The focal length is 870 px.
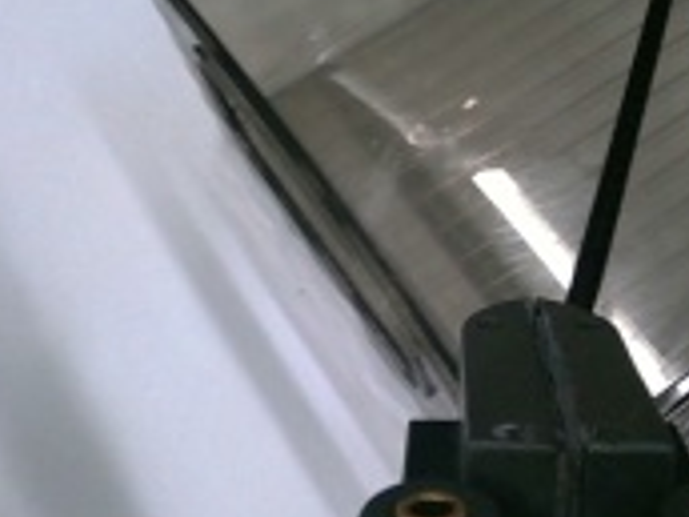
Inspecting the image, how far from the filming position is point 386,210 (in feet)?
0.750

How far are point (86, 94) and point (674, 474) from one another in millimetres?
236

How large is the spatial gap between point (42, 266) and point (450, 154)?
114 millimetres

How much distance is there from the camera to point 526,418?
0.078m

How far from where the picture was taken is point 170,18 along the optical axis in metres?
0.177

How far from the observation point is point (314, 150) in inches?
9.59

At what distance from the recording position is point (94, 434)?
8.53 inches

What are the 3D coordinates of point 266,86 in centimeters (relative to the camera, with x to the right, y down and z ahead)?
(-2.1, -4.8, 25.2)

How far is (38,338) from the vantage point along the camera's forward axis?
234 mm

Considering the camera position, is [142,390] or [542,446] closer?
[542,446]

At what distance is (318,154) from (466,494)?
0.180m

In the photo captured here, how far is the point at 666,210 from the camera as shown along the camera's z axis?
209 millimetres

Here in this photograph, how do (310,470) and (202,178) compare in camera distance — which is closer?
(310,470)

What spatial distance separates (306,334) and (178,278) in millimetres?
40

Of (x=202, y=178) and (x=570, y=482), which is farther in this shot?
(x=202, y=178)

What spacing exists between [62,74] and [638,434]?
9.59 inches

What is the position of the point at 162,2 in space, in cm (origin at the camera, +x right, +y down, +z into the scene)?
(-3.4, -4.9, 17.6)

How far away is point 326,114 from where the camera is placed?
24.8cm

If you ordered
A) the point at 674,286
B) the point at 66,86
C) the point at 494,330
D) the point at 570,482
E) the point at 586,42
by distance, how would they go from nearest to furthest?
the point at 570,482 → the point at 494,330 → the point at 674,286 → the point at 586,42 → the point at 66,86

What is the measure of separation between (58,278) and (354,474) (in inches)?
3.94

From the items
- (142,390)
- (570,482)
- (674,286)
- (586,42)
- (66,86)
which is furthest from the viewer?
(66,86)

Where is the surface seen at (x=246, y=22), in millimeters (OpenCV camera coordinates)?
(-25, -61, 234)

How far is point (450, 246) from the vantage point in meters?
0.219
